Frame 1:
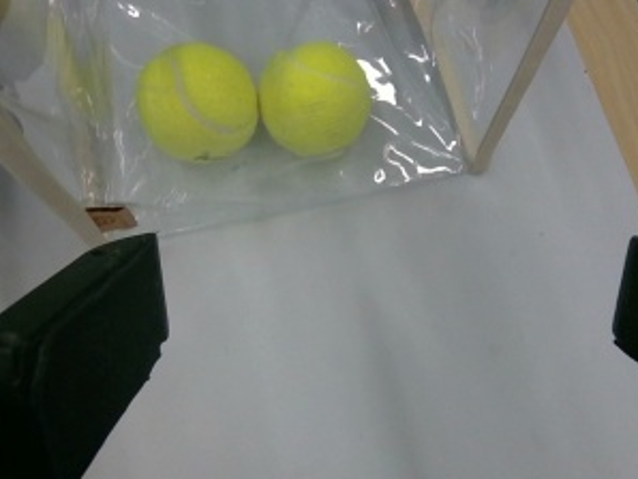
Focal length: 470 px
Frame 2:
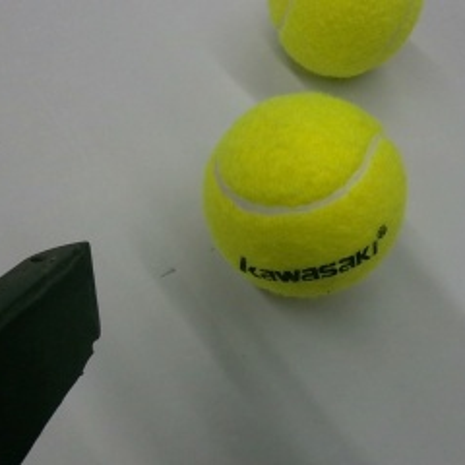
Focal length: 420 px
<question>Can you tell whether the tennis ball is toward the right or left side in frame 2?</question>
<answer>Right</answer>
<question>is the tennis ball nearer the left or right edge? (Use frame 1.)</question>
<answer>Left</answer>
